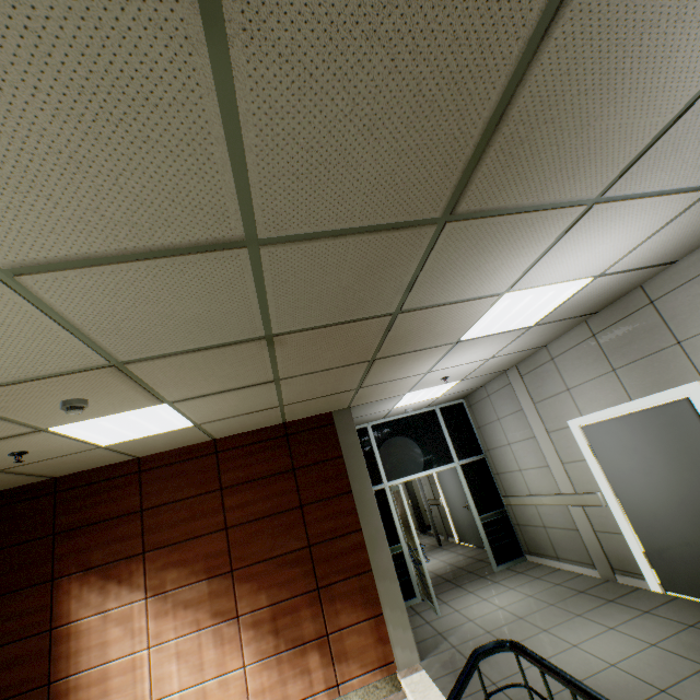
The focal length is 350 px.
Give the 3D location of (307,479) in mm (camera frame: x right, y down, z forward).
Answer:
(-601, 1850, 4996)

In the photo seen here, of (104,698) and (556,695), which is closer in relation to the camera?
(556,695)

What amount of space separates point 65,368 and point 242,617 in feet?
12.5

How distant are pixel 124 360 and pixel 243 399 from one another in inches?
60.6

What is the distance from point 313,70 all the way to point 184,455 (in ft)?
16.5

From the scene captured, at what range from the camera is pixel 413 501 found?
12.9m

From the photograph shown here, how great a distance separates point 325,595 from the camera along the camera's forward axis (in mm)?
4473

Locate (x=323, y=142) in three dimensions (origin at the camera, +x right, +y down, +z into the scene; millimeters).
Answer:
(-97, -751, 1268)

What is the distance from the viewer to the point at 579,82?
4.34ft

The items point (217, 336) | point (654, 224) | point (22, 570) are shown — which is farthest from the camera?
point (22, 570)

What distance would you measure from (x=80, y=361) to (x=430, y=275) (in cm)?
230

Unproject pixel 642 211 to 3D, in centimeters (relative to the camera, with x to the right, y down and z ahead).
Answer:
(196, -93, 235)

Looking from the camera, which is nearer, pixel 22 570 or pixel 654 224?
pixel 654 224

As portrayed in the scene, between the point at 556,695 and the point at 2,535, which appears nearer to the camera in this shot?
the point at 556,695

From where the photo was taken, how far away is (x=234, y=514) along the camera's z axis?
4699mm

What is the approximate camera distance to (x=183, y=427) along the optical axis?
159 inches

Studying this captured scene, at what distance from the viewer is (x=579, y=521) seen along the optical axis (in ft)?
17.4

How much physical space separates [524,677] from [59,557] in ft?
16.7

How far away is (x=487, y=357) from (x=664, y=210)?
2729mm

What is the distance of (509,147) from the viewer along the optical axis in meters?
1.52

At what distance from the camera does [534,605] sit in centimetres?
489

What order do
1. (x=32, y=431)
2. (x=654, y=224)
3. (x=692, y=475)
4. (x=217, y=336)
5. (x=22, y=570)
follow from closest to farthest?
(x=217, y=336) → (x=654, y=224) → (x=32, y=431) → (x=692, y=475) → (x=22, y=570)

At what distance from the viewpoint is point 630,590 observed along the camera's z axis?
4.54 meters
